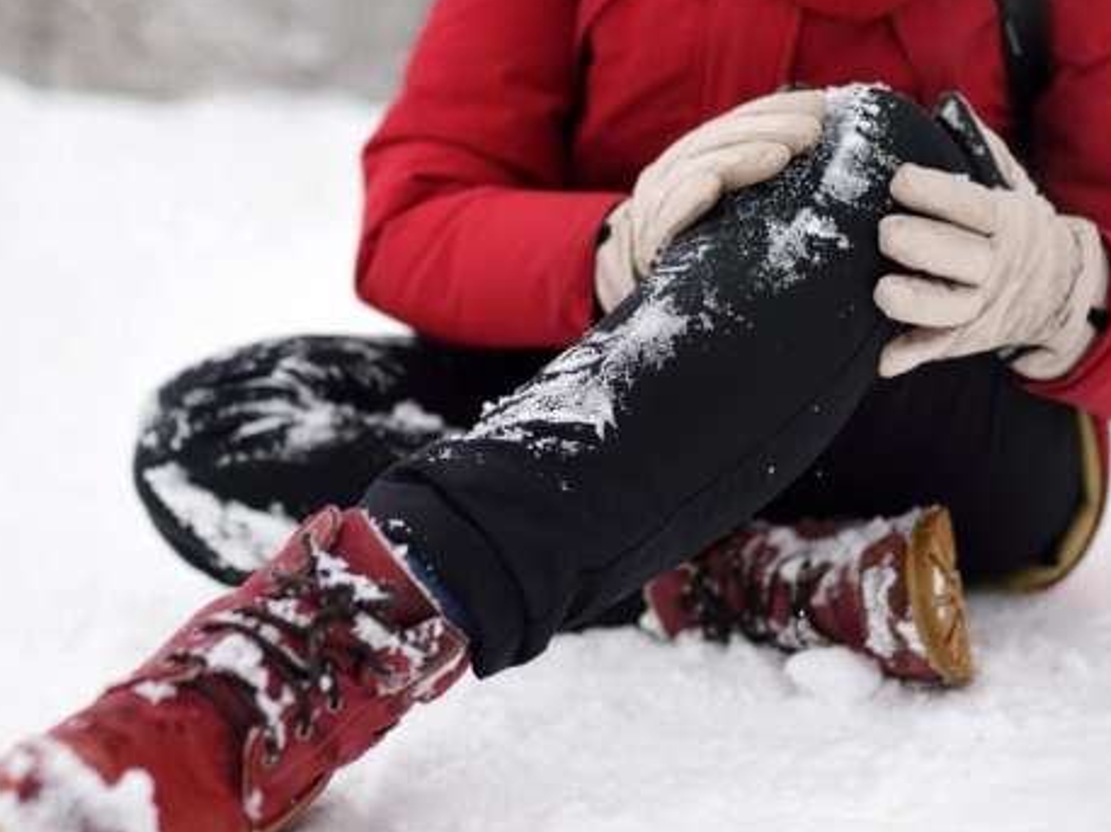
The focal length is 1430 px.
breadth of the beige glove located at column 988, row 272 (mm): 116
